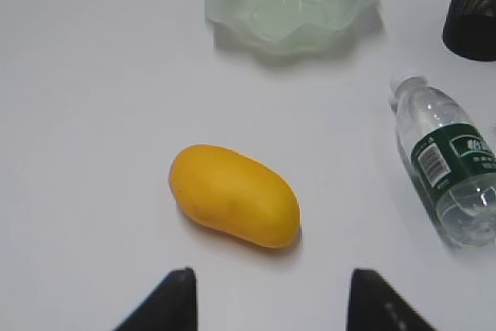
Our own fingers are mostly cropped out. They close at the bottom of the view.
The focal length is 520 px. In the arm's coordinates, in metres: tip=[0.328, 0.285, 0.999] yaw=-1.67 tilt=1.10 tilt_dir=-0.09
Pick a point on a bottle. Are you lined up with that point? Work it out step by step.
Bottle: at (477, 202)
Going straight down, the gripper lands: below the image
Error right in the image ~ 0.152 m
Error up in the image ~ 0.182 m
Image right, in the arm's axes = (cos(yaw), sin(yaw)) = (cos(-1.67), sin(-1.67)) = (-0.099, -0.995)
Image up, in the arm's axes = (-sin(yaw), cos(yaw)) = (0.995, -0.099)
Move = error right * image right + error up * image up = 0.152 * (-0.099, -0.995) + 0.182 * (0.995, -0.099) = (0.166, -0.169) m
Target = tip + move = (0.328, 0.285) + (0.166, -0.169) = (0.494, 0.116) m
Distance to move = sqrt(0.166**2 + (-0.169)**2) = 0.237 m
Lined up (within 0.02 m)? 0.237 >= 0.02, so no
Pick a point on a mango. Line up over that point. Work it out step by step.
Mango: at (225, 191)
Going straight down, the gripper lands: below the image
Error right in the image ~ -0.032 m
Error up in the image ~ 0.194 m
Image right, in the arm's axes = (cos(yaw), sin(yaw)) = (cos(-1.67), sin(-1.67)) = (-0.099, -0.995)
Image up, in the arm's axes = (-sin(yaw), cos(yaw)) = (0.995, -0.099)
Move = error right * image right + error up * image up = -0.032 * (-0.099, -0.995) + 0.194 * (0.995, -0.099) = (0.196, 0.013) m
Target = tip + move = (0.328, 0.285) + (0.196, 0.013) = (0.524, 0.298) m
Distance to move = sqrt(0.196**2 + 0.013**2) = 0.196 m
Lined up before the move (within 0.02 m)? 0.196 >= 0.02, so no
